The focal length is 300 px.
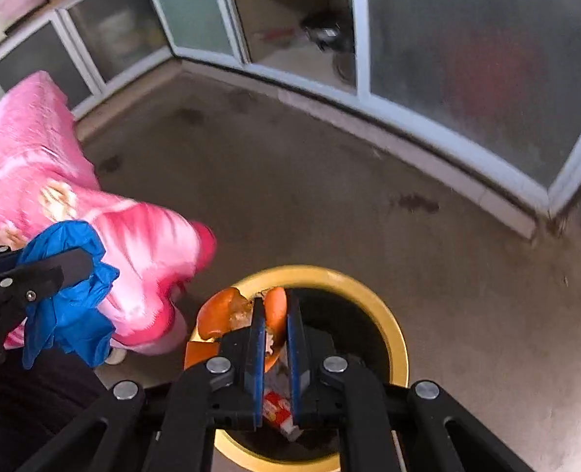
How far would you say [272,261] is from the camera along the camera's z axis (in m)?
0.727

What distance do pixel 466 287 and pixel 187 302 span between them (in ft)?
2.211

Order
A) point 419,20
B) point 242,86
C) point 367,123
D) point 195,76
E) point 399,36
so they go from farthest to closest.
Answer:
point 195,76 → point 242,86 → point 367,123 → point 399,36 → point 419,20

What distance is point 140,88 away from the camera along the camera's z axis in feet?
4.338

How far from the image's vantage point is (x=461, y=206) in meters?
0.724

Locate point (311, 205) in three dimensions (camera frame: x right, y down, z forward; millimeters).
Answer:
(56, -82, 799)

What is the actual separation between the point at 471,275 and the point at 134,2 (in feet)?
5.821

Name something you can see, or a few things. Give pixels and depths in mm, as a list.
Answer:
- orange peel [227,313]: 122 mm
- bin [393,342]: 334 mm
- pink cloth [32,176]: 221 mm

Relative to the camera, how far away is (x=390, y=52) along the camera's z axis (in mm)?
595

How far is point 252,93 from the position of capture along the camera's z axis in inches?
45.40

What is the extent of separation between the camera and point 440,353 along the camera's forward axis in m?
0.549

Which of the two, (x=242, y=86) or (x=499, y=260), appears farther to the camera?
(x=242, y=86)

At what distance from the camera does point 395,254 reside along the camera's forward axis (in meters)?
0.688

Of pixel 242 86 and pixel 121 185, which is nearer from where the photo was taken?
pixel 121 185

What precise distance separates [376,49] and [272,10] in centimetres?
57.9

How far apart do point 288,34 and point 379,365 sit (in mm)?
1219

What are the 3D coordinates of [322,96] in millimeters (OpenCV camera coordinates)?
(106, -437, 869)

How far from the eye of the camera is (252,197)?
2.768 ft
